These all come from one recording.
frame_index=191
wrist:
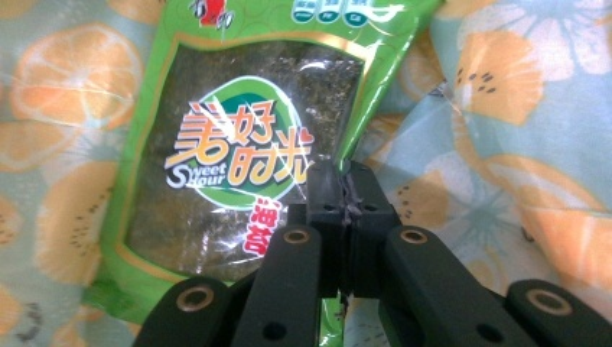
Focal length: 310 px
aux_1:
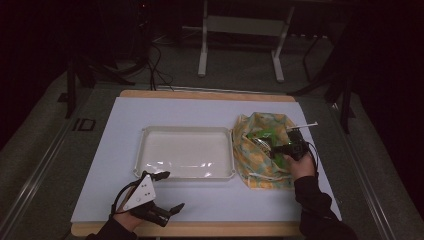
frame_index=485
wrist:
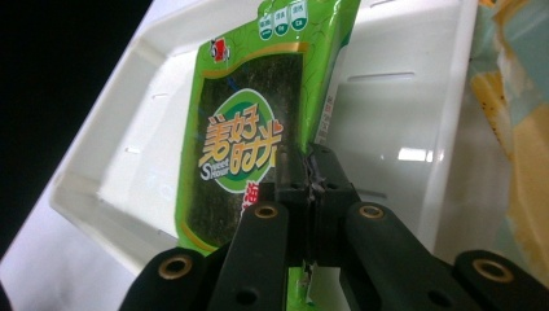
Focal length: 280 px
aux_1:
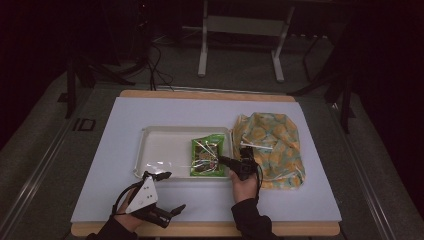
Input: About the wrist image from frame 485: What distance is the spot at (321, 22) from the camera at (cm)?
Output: 10.6 centimeters
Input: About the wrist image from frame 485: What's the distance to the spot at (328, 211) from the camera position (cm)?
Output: 7.7 centimeters
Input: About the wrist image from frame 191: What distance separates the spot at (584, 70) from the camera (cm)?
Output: 6.3 centimeters
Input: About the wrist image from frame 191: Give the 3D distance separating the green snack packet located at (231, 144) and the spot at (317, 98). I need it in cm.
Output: 3.1 centimeters
